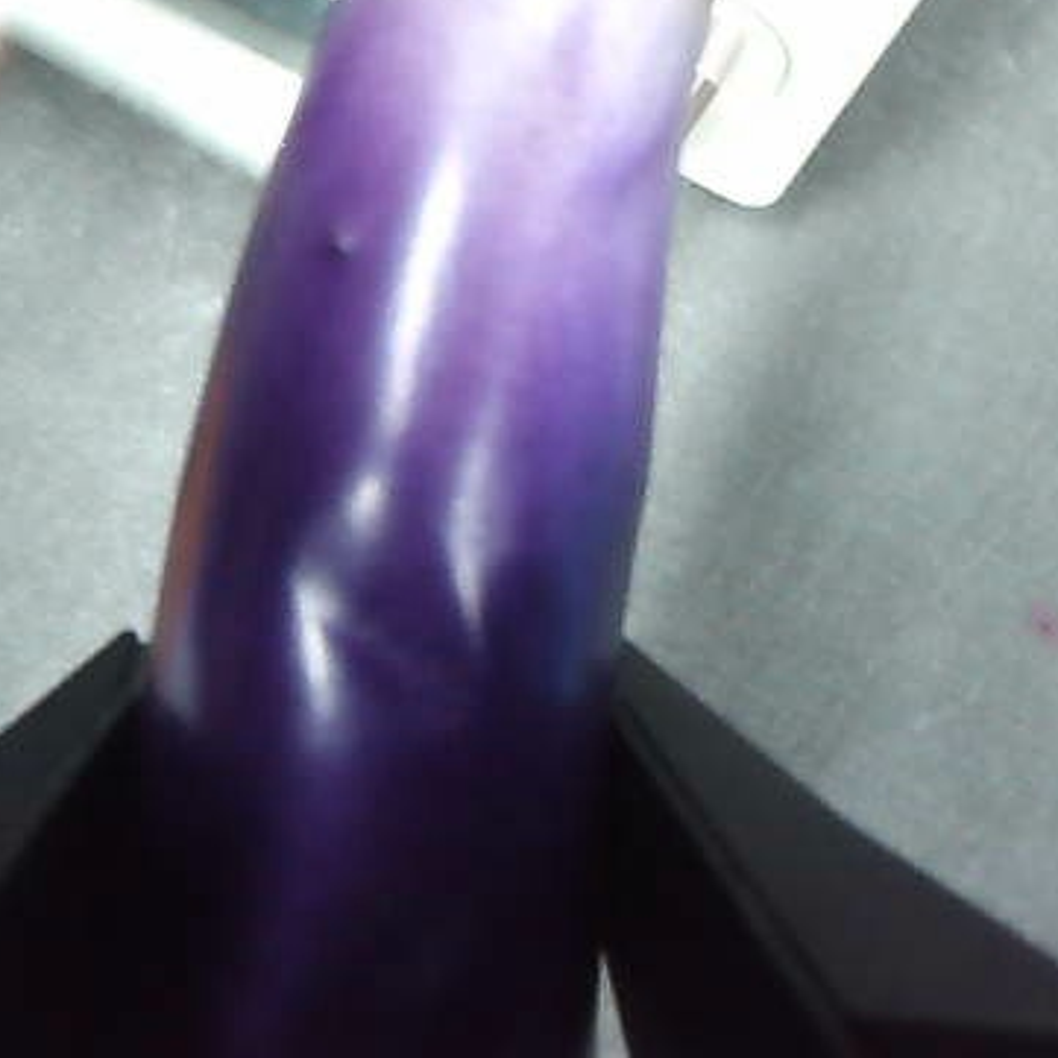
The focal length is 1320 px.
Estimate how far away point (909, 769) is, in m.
0.331
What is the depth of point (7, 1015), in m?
0.081
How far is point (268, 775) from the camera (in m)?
0.081
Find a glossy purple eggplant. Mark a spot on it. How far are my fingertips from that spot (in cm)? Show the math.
Where the fingertips would meet: at (362, 667), depth ≈ 12.3 cm
Glossy purple eggplant: at (446, 388), depth ≈ 8.3 cm
Forward = object depth - fingertip depth = 8.3 - 12.3 = -4.0 cm
Right of the fingertips ≈ 0.5 cm
Down from the fingertips ≈ -2.7 cm
Straight-line distance = √(forward² + right² + down²) = √((-4.0)² + 0.5² + (-2.7)²) = 4.9 cm
